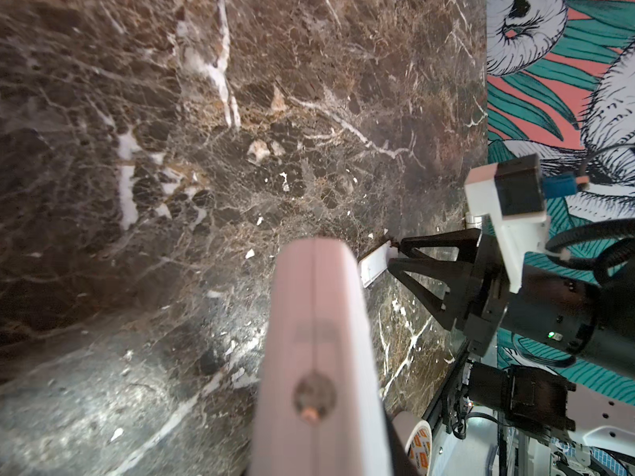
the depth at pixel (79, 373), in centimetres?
11.2 centimetres.
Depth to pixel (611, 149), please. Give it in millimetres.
501 millimetres.
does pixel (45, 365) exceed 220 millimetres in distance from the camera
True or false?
False.
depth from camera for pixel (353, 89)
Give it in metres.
0.229 metres.
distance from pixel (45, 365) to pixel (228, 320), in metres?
0.073 metres.
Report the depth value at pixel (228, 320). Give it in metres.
0.157 metres.
